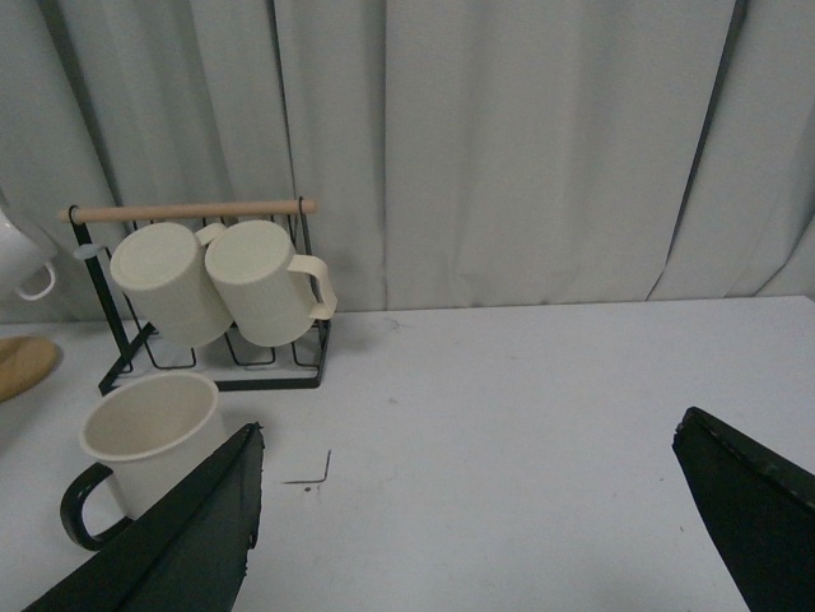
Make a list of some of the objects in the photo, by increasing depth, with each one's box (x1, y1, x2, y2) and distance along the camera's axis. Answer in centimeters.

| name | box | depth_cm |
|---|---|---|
| white mug | [61, 372, 228, 550] | 41.3 |
| white mug | [111, 223, 233, 347] | 42.6 |
| white mug | [205, 221, 337, 347] | 43.9 |
| white mug | [0, 209, 56, 301] | 49.9 |
| black metal dish rack | [62, 198, 331, 395] | 54.5 |
| round wooden board | [0, 337, 59, 402] | 56.4 |

